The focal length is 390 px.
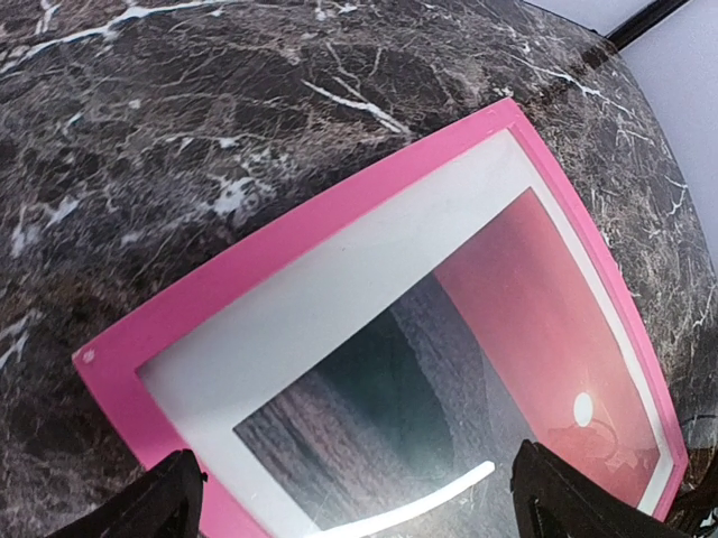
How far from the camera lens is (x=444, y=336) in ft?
0.674

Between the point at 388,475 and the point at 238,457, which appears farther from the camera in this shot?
the point at 388,475

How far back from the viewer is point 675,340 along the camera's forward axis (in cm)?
33.3

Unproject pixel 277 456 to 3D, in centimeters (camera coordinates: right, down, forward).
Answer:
(-3.2, 8.4, 15.7)

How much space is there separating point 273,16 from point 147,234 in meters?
0.180

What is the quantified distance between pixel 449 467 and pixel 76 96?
0.297 metres

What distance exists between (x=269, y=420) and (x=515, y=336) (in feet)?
0.512

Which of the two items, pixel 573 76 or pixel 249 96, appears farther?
pixel 573 76

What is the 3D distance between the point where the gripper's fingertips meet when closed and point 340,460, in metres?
0.083

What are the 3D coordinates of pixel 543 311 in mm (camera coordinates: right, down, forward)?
(133, 28, 240)

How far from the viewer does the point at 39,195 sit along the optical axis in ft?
0.493

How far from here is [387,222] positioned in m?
0.211

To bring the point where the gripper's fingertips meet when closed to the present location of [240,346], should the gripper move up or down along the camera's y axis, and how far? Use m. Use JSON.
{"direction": "up", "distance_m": 0.020}

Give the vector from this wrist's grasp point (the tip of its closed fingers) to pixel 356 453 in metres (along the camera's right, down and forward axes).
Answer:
(0.001, 0.034, 0.078)

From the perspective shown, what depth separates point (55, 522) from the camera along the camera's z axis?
0.382ft

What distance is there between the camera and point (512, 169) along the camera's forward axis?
26.4 centimetres

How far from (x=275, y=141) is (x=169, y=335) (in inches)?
4.69

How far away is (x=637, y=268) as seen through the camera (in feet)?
1.056

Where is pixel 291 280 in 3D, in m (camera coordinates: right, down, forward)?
(-0.028, 0.005, 0.182)

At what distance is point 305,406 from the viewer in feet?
0.553

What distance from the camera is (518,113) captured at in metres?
0.291

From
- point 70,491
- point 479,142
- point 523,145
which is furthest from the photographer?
point 523,145

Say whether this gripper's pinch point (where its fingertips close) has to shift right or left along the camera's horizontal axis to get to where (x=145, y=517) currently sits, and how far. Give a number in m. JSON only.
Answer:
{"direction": "left", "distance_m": 0.046}

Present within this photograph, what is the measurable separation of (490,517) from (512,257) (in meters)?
0.167

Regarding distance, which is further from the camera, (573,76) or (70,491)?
(573,76)

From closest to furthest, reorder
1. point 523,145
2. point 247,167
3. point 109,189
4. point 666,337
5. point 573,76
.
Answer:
point 109,189 → point 247,167 → point 523,145 → point 666,337 → point 573,76

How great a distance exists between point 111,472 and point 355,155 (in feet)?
0.702
